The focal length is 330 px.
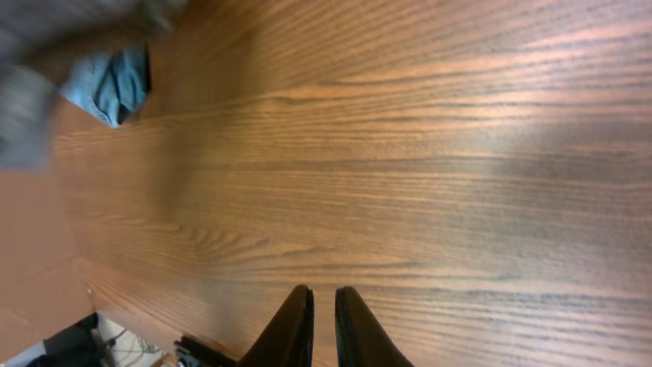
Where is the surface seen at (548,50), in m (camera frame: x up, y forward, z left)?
(0.083, 0.207, -0.142)

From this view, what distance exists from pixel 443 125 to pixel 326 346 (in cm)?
27.5

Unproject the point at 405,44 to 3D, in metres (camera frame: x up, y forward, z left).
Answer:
(0.107, 0.255, -0.064)

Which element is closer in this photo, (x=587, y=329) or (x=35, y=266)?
(x=587, y=329)

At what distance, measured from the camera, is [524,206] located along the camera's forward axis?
232mm

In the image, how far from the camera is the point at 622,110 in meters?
0.19

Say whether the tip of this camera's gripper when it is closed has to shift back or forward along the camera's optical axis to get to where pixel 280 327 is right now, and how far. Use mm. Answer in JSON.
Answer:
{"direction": "back", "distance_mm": 28}

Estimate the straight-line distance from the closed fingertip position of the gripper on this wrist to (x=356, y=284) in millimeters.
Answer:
249

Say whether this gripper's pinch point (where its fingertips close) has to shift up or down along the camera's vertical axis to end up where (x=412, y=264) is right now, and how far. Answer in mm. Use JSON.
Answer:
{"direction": "down", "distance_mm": 38}

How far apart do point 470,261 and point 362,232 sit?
0.10m

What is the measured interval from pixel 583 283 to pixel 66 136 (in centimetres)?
86.1

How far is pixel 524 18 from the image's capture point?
0.21 m

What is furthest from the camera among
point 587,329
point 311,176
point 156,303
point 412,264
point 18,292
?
point 18,292

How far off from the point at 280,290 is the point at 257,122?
0.654ft

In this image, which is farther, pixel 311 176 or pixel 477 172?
pixel 311 176

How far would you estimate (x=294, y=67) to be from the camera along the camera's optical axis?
1.046 feet

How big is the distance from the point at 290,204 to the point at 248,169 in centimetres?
7.1

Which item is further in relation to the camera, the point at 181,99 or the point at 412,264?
the point at 181,99

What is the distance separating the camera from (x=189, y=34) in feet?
1.30

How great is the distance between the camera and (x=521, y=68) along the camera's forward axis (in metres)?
0.22

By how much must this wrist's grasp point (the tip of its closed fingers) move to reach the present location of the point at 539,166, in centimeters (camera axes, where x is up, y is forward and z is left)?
(4.5, 12.7, -14.7)

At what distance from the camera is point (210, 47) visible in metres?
0.38

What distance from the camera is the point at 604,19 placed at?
189 millimetres

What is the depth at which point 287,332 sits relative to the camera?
6.5 centimetres

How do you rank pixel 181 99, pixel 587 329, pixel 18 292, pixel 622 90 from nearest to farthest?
pixel 622 90, pixel 587 329, pixel 181 99, pixel 18 292

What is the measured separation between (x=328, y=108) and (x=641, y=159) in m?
0.22

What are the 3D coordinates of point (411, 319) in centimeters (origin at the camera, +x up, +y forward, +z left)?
(-12.7, 30.4, -8.1)
